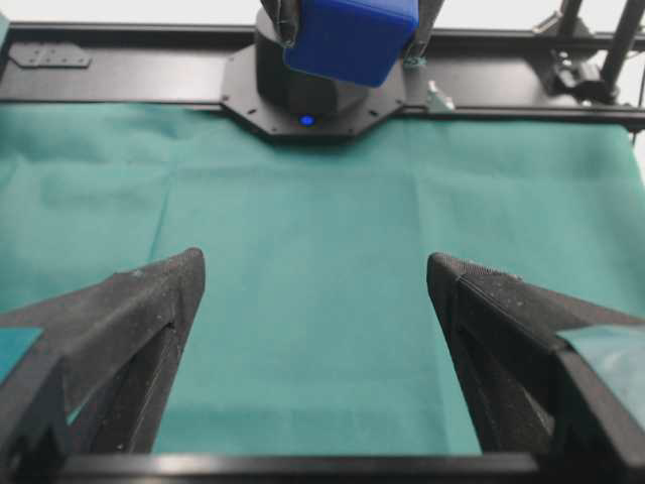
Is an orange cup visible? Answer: No
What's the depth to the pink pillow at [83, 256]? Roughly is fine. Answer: There isn't a pink pillow in this view.
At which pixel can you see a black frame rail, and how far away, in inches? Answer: [122, 76], 30 inches
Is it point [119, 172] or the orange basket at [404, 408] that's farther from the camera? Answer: I can't tell, because I don't see any orange basket.
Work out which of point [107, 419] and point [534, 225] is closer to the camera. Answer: Point [107, 419]
